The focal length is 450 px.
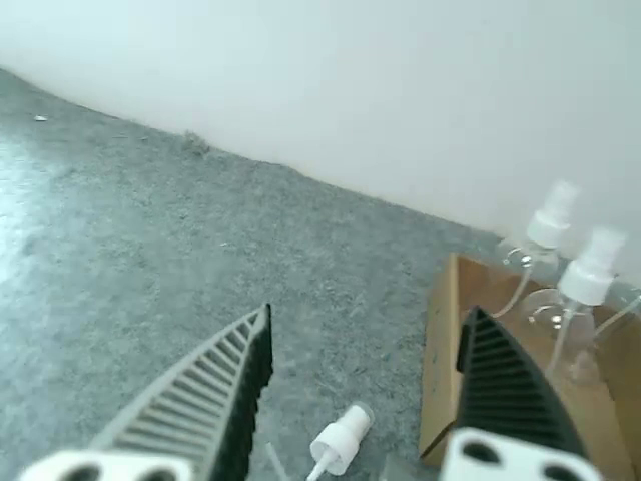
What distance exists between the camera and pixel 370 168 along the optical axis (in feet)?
1.884

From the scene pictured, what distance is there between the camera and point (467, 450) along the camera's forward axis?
0.068 metres

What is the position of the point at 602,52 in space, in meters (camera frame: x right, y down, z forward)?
(0.278, -0.178, 0.438)

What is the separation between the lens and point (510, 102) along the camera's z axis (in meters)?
0.490

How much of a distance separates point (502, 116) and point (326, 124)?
0.199 meters

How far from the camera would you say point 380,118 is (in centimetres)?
53.9

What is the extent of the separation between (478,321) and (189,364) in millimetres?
67

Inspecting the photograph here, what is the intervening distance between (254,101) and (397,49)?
0.180 m

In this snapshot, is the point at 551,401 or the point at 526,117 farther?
the point at 526,117

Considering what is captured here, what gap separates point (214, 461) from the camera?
0.257ft

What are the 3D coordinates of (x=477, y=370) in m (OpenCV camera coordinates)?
(0.033, 0.027, 0.092)

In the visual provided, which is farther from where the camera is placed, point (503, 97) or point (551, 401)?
point (503, 97)

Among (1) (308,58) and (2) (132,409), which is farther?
(1) (308,58)

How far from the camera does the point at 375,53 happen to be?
1.621ft

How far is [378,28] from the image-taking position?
1.564 feet

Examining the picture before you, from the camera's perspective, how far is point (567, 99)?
1.550 feet

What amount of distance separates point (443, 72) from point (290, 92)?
0.174 metres

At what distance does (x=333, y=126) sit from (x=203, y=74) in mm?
167

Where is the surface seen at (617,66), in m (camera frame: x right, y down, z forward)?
(0.295, -0.166, 0.442)

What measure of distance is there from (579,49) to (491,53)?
0.264ft

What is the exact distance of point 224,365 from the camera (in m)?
0.101
